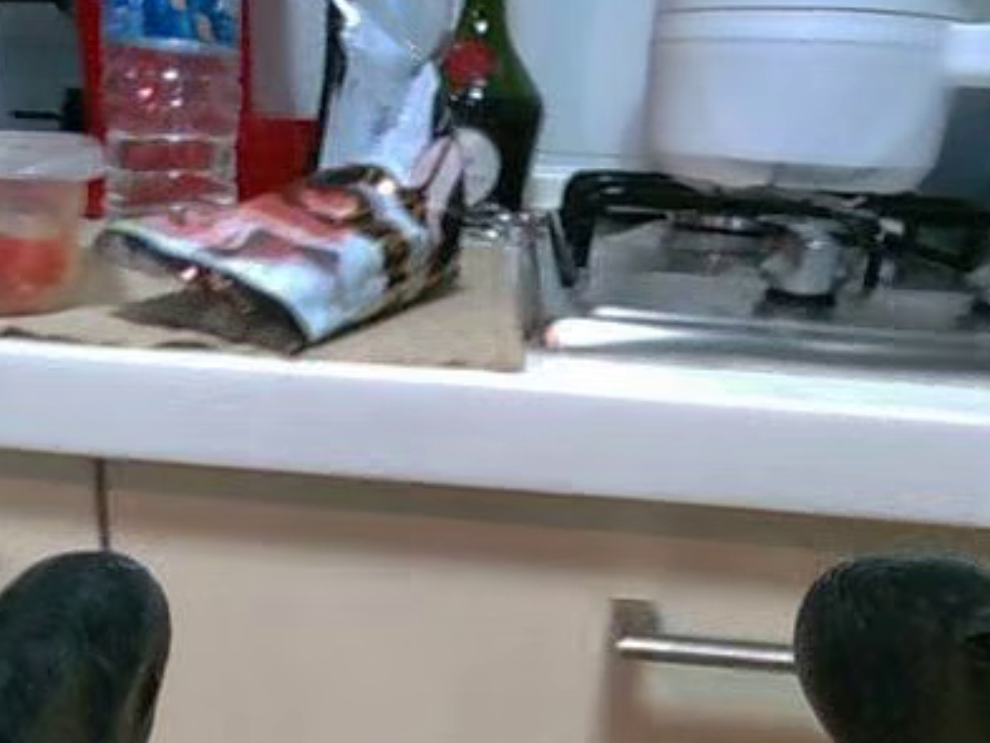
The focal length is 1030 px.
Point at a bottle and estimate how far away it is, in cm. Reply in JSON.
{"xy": [172, 79], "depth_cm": 48.9}
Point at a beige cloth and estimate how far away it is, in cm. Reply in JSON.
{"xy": [464, 328], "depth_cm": 38.3}
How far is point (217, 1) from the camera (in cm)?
48.6
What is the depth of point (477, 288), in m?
0.448
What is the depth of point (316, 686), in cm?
38.9
